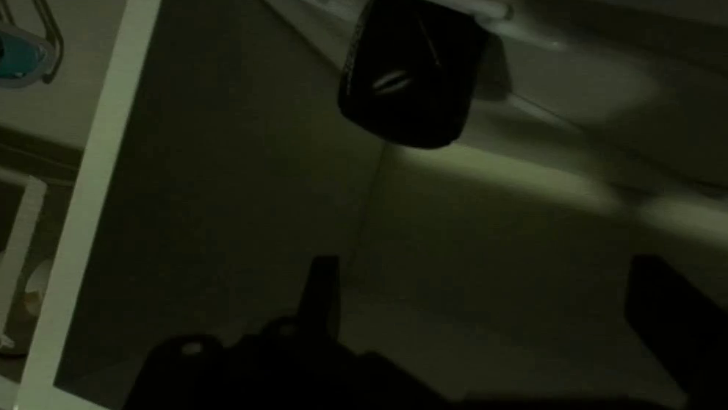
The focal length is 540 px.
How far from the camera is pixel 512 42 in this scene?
209mm

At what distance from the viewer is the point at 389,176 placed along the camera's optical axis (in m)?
0.575

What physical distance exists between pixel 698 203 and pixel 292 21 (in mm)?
427

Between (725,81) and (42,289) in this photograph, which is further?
(42,289)

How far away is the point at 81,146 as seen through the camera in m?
0.725

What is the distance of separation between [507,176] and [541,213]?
5.1cm

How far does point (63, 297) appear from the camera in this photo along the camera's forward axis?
0.202m

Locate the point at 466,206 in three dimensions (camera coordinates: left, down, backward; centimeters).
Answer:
(-10.7, 0.2, -55.8)

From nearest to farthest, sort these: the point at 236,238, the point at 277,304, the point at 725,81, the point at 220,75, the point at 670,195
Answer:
the point at 725,81 → the point at 220,75 → the point at 236,238 → the point at 277,304 → the point at 670,195

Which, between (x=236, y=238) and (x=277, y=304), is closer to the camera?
(x=236, y=238)

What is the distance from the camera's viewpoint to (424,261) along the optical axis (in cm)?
56.8

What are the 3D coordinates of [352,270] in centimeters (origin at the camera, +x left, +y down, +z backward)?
(1.2, 7.1, -58.5)

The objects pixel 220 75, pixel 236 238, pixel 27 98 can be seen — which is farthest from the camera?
pixel 27 98

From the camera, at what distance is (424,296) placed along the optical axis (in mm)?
570

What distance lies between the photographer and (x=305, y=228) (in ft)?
1.324

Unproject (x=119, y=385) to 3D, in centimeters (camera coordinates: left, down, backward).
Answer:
(9.7, 7.2, -22.0)

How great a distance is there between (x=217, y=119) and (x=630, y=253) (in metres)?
0.447

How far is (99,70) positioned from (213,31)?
566mm

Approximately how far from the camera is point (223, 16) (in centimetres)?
23.2

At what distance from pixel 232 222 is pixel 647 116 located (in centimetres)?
21.9

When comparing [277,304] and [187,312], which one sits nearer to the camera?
[187,312]

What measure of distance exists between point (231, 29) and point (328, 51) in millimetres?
85

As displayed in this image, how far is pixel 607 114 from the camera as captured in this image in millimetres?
277
